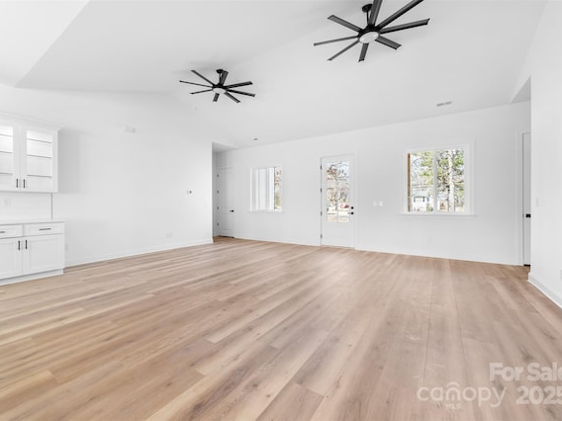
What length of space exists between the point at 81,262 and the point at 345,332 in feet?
16.6

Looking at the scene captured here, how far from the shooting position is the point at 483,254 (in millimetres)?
5088

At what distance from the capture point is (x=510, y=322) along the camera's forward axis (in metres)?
2.46

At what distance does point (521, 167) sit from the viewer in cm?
477

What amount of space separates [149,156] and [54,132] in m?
1.89

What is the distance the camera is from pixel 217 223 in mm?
9265

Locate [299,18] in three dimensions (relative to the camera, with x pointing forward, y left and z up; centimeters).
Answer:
(342, -24, 259)

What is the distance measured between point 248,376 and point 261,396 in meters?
0.21

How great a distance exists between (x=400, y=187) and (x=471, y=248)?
1829mm

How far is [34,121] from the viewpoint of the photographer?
13.1ft

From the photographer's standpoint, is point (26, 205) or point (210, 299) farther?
point (26, 205)

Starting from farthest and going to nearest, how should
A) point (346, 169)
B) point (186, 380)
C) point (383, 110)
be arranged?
point (346, 169)
point (383, 110)
point (186, 380)

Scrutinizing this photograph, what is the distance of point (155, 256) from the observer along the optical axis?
5527 millimetres

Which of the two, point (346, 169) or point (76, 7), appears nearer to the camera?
point (76, 7)

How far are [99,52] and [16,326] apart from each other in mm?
3565

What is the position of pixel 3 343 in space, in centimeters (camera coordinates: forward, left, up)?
(201, 226, -108)

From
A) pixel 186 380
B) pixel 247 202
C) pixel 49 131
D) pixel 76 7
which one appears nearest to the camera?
pixel 186 380

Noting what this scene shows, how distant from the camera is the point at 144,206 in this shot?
5.92 metres

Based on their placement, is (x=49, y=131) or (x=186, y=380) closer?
(x=186, y=380)

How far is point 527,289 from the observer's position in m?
3.44

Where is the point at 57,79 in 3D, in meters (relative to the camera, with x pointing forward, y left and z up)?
(4.09, 3.67, 2.16)

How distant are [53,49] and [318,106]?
458 cm

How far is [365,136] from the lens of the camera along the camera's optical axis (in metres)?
6.31
